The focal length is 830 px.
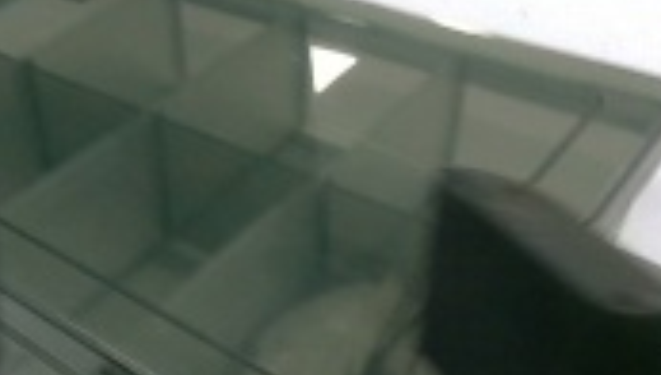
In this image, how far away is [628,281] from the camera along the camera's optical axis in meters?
0.081

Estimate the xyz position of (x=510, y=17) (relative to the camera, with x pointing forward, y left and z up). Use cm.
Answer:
(32.9, -6.3, 6.1)

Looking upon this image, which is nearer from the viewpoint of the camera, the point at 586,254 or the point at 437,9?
the point at 586,254

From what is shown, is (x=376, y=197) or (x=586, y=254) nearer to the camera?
(x=586, y=254)

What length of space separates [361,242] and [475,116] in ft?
0.206

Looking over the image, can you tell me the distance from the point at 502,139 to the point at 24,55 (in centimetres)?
12.9

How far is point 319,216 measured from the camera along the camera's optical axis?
0.602ft

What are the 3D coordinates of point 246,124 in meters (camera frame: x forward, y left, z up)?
(0.238, 0.024, 0.018)

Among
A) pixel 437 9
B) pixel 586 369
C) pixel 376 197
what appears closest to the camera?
pixel 586 369

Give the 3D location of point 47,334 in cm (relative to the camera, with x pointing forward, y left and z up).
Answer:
(14.1, 5.0, -2.6)

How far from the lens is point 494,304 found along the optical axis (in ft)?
0.295

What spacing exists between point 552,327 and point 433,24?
157 millimetres

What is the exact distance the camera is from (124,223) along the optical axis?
0.203 m

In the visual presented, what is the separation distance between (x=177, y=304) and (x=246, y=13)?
0.407ft

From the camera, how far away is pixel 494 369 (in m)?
0.090

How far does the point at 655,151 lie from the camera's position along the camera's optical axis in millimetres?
195

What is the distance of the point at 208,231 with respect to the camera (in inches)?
8.33

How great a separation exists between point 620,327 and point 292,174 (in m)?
0.113

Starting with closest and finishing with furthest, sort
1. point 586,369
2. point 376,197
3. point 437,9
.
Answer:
point 586,369 → point 376,197 → point 437,9

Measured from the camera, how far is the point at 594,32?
0.320 metres

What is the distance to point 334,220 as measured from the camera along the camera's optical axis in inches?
7.24
